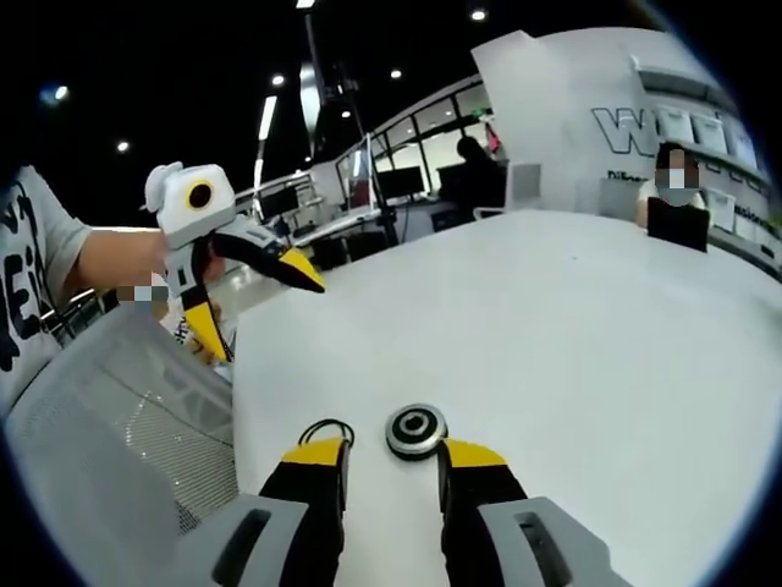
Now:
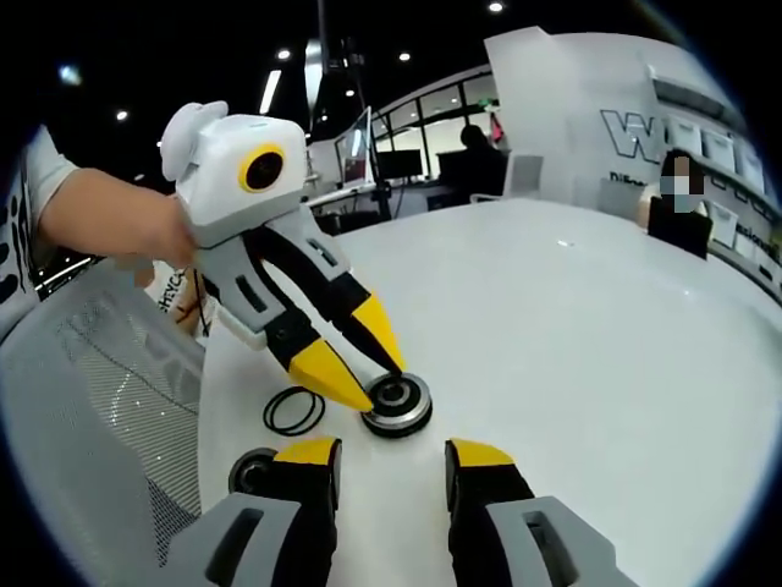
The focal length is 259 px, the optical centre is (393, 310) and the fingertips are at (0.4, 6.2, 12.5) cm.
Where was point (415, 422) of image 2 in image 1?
[433, 447]
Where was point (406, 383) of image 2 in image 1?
[424, 414]
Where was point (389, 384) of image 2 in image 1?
[410, 415]
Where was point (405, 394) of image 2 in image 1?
[424, 424]
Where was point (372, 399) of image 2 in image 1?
[394, 428]
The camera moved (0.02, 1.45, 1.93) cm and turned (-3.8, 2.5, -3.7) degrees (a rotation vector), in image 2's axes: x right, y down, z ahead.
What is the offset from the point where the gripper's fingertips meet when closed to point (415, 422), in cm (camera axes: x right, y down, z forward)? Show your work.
Same point in image 1: (433, 447)
Lens distortion: too large to triangulate
Depth ≈ 13.1 cm
Right of the camera ≈ 1.2 cm
Down from the camera ≈ 6.1 cm
From the fingertips = (right, down, depth) - fingertips = (1.2, 6.1, 13.1) - (0.4, 6.2, 12.5) = (0.8, -0.1, 0.6) cm
Between the fingers? maybe
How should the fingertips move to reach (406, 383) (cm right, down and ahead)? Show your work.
Same point in image 1: (424, 414)
Lens distortion: too large to triangulate
Depth ≈ 15.0 cm
Right of the camera = (x - centre x) * depth / focal length = (406 - 393) * 15.0 / 259 = 0.8 cm
Down from the camera = (y - centre y) * depth / focal length = (383 - 310) * 15.0 / 259 = 4.2 cm
From the fingertips = (right, down, depth) - fingertips = (0.8, 4.2, 15.0) - (0.4, 6.2, 12.5) = (0.4, -2.0, 2.5) cm
Between the fingers? no
